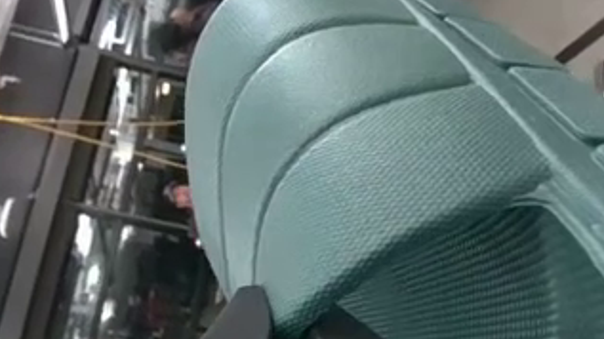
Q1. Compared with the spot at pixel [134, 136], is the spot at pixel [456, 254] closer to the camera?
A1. yes

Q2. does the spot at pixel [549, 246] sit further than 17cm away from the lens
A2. no

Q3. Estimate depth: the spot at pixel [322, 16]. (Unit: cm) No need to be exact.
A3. approx. 13cm

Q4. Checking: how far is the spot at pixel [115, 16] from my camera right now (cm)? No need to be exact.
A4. approx. 479cm

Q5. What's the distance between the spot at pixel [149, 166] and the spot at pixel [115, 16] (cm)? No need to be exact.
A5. approx. 124cm

